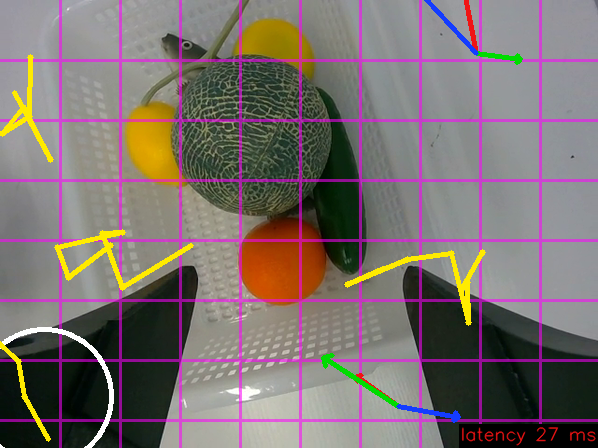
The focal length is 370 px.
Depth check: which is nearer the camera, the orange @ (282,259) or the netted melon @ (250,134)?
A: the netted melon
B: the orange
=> A: the netted melon
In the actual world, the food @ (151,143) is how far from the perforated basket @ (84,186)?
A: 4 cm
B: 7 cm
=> B: 7 cm
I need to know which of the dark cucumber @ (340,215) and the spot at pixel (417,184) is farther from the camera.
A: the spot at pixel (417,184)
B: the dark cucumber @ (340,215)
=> B: the dark cucumber @ (340,215)
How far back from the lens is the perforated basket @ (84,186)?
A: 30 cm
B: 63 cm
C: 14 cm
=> A: 30 cm
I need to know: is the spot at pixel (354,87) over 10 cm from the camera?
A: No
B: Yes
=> B: Yes
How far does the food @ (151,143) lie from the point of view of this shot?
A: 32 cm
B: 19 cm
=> A: 32 cm
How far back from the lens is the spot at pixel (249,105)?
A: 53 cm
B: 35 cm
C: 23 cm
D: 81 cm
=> C: 23 cm
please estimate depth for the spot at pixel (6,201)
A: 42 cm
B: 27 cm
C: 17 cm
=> A: 42 cm
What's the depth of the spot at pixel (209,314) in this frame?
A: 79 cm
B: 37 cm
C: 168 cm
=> B: 37 cm
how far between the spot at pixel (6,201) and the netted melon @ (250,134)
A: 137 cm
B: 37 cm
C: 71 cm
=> B: 37 cm
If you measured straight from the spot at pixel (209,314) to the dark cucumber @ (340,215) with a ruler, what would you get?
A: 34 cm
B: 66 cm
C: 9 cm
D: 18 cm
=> D: 18 cm
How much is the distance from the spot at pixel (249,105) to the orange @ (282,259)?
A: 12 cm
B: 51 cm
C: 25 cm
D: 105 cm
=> A: 12 cm
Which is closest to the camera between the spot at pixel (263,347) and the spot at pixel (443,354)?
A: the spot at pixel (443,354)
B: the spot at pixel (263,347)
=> A: the spot at pixel (443,354)
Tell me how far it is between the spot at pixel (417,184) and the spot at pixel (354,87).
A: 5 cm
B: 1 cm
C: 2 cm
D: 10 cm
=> D: 10 cm
